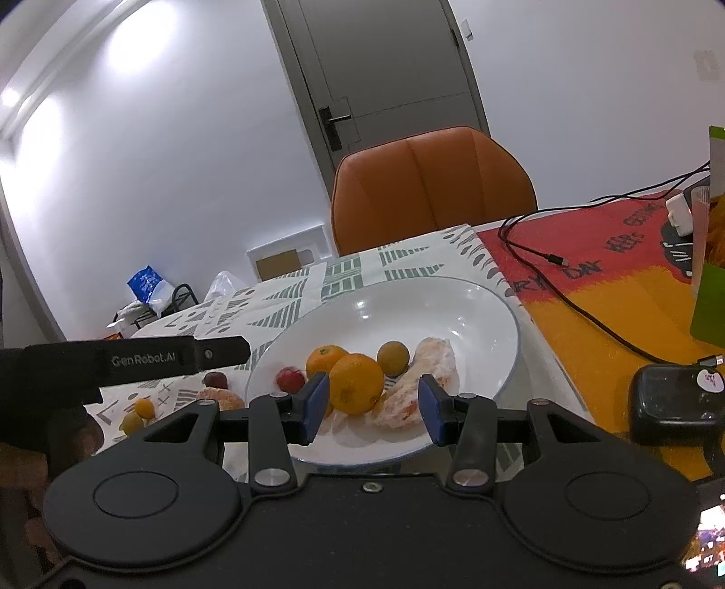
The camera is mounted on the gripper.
Please report the distance between the lens and the white plate at x=453, y=290. Reply in plain English.
The camera is 0.290 m from the white plate at x=453, y=290.
How far does the camera sit from pixel x=208, y=162? Reply in plain English.
It's roughly 1.576 m from the lens.
In this picture, how far from the camera is pixel x=433, y=246? Reply in plain English.
Its depth is about 0.479 m.
Could you figure out which of pixel x=128, y=393 and pixel x=107, y=292 is farther away? Reply in plain English.
Pixel x=107, y=292 sits farther back.
Is pixel x=342, y=114 further back in the scene than pixel x=455, y=187? Return a boolean.
True
What depth would a depth sensor at the camera report for pixel x=602, y=176? Reply in plain English.
0.779 m from the camera.
